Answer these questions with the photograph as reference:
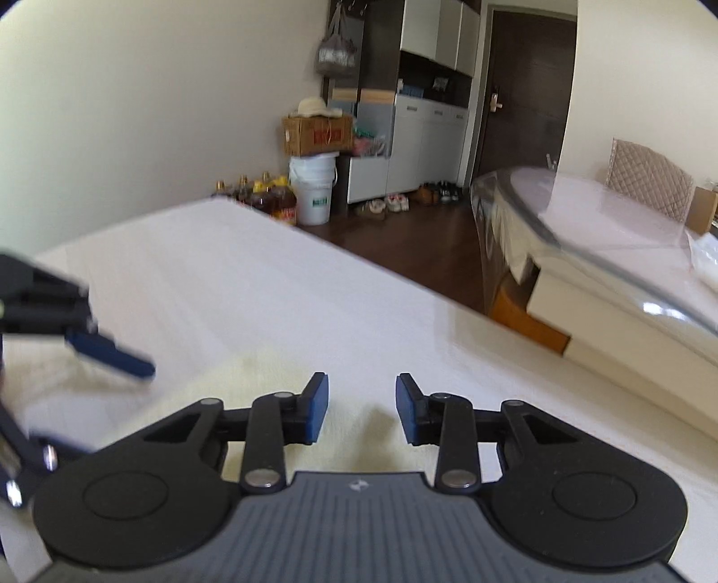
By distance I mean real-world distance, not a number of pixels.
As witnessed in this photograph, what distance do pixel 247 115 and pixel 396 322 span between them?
193.6cm

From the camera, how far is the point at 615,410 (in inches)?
8.01

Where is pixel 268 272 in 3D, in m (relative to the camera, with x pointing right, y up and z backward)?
(-0.089, 0.031, -0.316)

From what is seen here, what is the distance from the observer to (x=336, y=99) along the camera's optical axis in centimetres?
209.7

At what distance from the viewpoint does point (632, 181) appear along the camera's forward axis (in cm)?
101.3

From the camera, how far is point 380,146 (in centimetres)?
217.6

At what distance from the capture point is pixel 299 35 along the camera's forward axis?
1584 mm

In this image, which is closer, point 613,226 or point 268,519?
point 268,519

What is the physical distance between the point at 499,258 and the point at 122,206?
1.809 meters

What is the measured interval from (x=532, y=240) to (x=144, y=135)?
5.939 feet

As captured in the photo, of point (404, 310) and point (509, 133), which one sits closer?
point (404, 310)

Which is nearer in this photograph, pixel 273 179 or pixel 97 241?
pixel 97 241

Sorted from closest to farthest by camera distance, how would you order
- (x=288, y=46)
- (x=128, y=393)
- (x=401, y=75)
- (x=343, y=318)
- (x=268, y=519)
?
(x=268, y=519) < (x=128, y=393) < (x=343, y=318) < (x=288, y=46) < (x=401, y=75)

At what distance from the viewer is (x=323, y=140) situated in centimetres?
187.2

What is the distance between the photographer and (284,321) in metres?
0.258

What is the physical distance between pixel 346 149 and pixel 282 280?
6.567ft

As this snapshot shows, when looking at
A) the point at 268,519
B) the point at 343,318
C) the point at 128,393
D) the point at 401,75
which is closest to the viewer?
the point at 268,519

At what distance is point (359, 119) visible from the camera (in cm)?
222.5

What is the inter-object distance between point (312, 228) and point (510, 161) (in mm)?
2121

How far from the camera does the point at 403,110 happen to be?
2.147 meters

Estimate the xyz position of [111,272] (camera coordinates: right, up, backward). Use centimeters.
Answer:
(-26.7, 3.5, -28.7)

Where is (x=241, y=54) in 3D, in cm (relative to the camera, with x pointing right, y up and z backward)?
(-67.3, 142.2, -141.9)

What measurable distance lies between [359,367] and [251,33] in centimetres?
207.2
